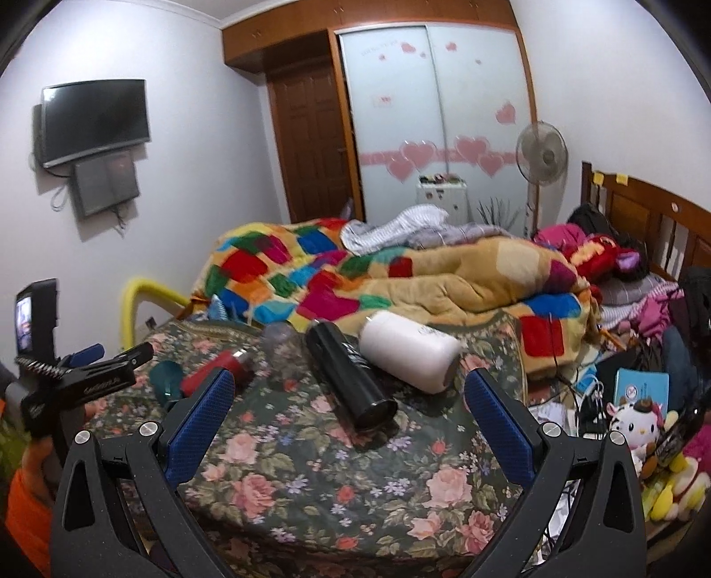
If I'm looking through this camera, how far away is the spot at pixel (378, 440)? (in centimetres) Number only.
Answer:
31.6
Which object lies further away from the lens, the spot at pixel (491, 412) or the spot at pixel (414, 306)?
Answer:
spot at pixel (414, 306)
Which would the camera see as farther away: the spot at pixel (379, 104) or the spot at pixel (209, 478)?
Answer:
spot at pixel (379, 104)
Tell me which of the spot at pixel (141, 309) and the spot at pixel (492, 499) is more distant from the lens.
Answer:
spot at pixel (141, 309)
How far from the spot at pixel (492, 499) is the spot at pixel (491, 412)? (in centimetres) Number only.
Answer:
28.4
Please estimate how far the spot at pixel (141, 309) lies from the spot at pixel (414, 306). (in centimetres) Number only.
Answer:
146.2
